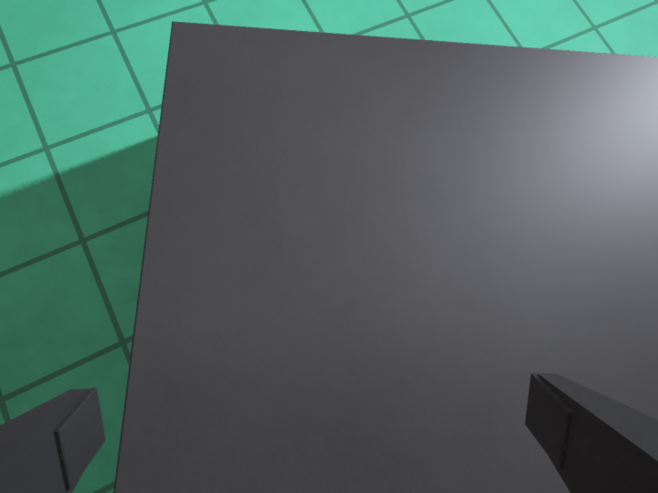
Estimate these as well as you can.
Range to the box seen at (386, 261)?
140 millimeters
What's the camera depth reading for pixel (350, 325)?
133 millimeters
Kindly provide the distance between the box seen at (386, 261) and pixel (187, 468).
85 millimeters
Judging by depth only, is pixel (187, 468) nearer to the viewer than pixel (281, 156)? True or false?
True
